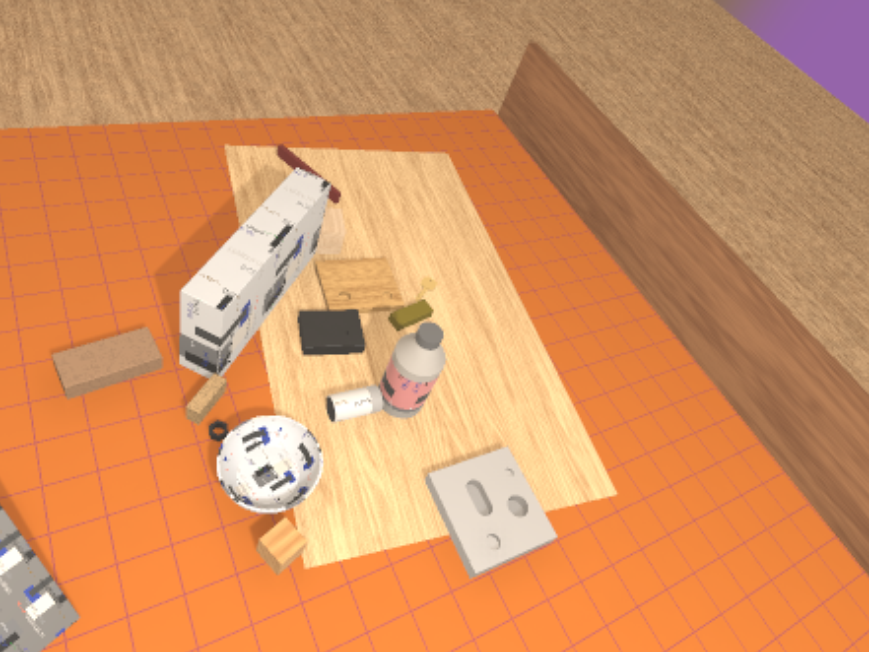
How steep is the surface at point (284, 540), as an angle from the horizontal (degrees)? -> 1°
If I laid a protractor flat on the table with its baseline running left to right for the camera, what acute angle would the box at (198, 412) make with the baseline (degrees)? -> 68°
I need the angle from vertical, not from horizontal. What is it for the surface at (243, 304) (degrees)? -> 1°
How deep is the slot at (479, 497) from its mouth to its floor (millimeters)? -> 13 millimeters
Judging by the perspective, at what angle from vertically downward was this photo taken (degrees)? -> 42°
